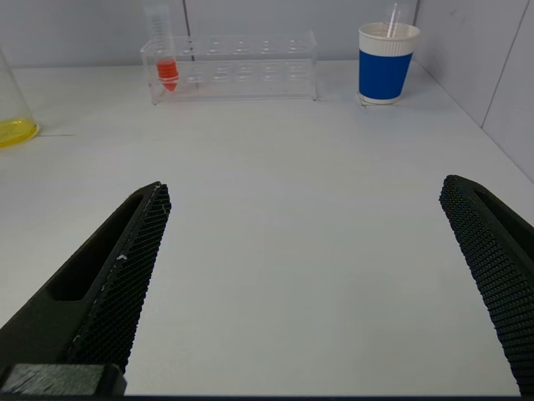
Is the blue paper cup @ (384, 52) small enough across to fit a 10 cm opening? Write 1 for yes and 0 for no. 1
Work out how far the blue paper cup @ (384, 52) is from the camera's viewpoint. 0.450 m
